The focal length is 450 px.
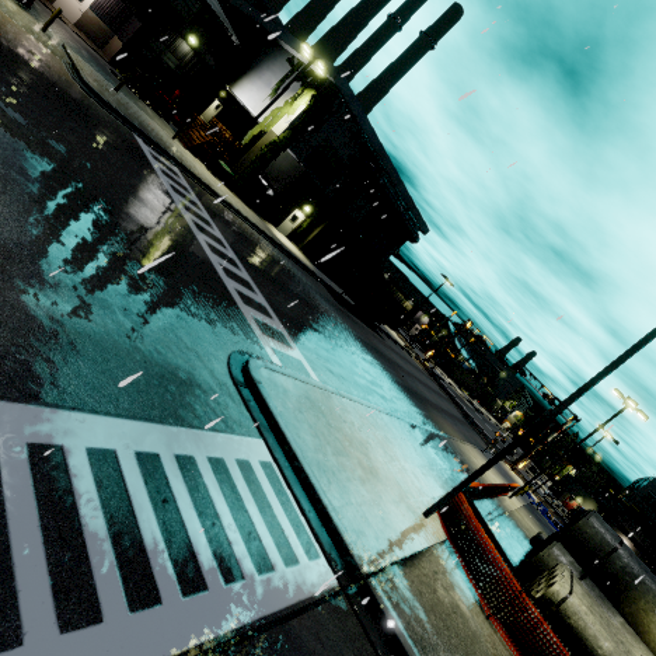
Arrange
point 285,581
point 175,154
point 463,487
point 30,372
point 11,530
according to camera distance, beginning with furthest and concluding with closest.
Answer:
point 175,154 → point 463,487 → point 285,581 → point 30,372 → point 11,530

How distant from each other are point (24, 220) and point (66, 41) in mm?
21874

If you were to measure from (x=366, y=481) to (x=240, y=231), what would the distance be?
16.5 m

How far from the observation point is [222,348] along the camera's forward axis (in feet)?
34.8

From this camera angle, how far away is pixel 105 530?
186 inches

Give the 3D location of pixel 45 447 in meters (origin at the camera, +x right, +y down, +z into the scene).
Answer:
(-3.04, 1.27, 4.83)

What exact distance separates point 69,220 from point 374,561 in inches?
352

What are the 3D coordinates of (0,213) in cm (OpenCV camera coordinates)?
(-539, -189, 719)

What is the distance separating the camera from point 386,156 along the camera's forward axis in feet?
117

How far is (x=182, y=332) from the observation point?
31.1 feet

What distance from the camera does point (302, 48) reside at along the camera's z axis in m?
30.4

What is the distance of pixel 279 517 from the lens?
7.50 meters

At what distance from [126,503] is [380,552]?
5.54 m

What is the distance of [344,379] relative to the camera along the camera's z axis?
18.4 meters

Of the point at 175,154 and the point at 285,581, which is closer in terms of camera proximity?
the point at 285,581

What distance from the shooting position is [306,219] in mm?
37469

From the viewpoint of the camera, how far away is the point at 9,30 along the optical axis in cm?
1572

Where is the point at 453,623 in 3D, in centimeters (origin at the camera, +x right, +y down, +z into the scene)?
(269, 635, 1007)

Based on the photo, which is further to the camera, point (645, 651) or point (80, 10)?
point (80, 10)

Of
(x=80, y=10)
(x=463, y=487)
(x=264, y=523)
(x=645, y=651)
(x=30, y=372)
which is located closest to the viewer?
(x=30, y=372)

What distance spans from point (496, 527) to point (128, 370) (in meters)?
19.4

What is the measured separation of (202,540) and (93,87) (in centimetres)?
2036

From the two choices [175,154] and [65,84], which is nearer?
[65,84]
